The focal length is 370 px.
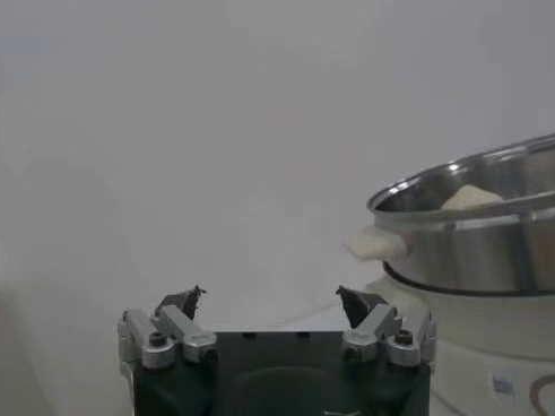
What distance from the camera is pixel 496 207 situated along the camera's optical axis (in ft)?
0.92

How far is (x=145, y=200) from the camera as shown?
62.2 cm

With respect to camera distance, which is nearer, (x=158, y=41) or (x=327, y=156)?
(x=158, y=41)

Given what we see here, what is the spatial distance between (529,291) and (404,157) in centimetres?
44.8

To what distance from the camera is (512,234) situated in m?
0.28

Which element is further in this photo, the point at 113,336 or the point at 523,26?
the point at 523,26

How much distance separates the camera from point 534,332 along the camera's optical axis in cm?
29.0

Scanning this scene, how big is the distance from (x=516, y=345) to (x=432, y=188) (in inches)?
9.19

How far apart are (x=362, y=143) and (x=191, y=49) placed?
0.34 metres

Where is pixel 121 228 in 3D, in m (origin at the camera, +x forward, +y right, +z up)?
(0.620, -0.269, -0.036)

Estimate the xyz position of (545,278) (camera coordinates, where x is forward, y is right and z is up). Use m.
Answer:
(0.275, 0.189, -0.050)

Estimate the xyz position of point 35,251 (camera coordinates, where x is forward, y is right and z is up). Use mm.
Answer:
(598, -411, -74)

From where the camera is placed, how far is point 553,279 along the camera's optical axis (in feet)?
0.90

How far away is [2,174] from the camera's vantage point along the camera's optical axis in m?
0.57

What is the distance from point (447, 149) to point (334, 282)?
0.32 meters

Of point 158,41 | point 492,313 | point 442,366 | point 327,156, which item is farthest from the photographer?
point 327,156

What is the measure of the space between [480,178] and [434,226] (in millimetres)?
228

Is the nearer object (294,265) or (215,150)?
(215,150)

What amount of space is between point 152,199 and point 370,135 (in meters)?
0.40

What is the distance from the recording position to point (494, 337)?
310 millimetres

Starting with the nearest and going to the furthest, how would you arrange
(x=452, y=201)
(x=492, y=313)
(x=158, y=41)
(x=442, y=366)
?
(x=492, y=313), (x=442, y=366), (x=452, y=201), (x=158, y=41)

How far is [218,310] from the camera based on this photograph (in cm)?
67.3

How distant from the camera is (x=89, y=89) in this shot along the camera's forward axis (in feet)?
1.91
